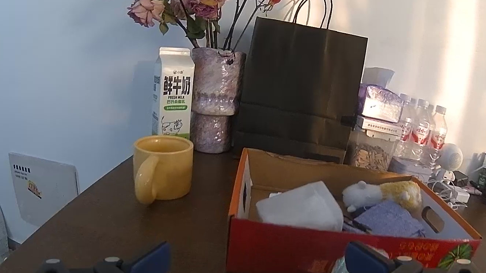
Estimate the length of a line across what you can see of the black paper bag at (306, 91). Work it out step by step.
True span ≈ 25.7 cm
Opposite edges: (241, 82), (358, 99)
Span in the image = sqrt((358 - 241)^2 + (99 - 82)^2) = 118 px
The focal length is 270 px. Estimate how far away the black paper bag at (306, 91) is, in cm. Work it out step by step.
Depth = focal length * true span / span in the image = 270 * 25.7 / 118 = 58.8 cm
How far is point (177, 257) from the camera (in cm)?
28.8
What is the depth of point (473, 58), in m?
0.59
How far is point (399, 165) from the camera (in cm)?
59.9
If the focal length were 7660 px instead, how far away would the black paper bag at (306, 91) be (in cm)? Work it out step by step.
Depth = focal length * true span / span in the image = 7660 * 25.7 / 118 = 1668.3 cm
